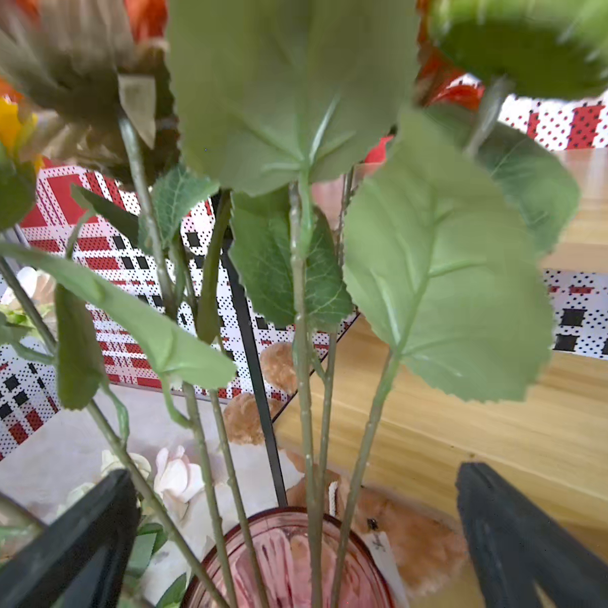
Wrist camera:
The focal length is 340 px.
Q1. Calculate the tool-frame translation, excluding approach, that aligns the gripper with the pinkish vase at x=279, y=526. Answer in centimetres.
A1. The in-plane displacement from the gripper axis to the pinkish vase at x=279, y=526 amounts to 0.9 centimetres to the left and 9.7 centimetres down.

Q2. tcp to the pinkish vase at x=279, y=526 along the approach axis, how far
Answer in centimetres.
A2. Moving straight along its axis, the tool tip reaches the level of the pinkish vase at x=279, y=526 after 5.1 centimetres.

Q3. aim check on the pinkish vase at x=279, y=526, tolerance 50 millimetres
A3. No

